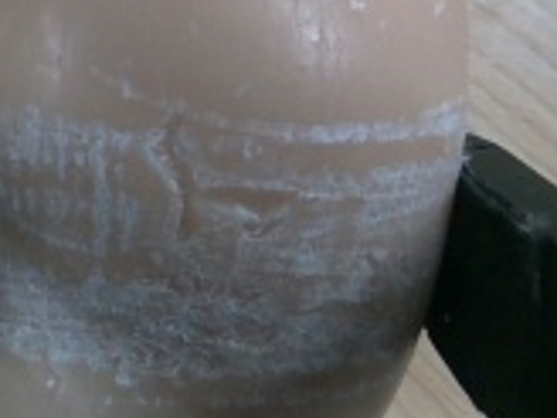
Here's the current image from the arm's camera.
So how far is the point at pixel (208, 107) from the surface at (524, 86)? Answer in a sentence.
A string stretched from the point at pixel (208, 107) to the surface at (524, 86) would measure 7 cm.
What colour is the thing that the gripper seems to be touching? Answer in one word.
Tan
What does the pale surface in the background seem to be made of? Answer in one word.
Wood
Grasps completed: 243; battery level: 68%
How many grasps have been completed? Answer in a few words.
243 grasps
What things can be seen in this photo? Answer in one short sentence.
A smooth tan rounded object with whitish residue, a black gripper finger and a pale wood-grain surface.
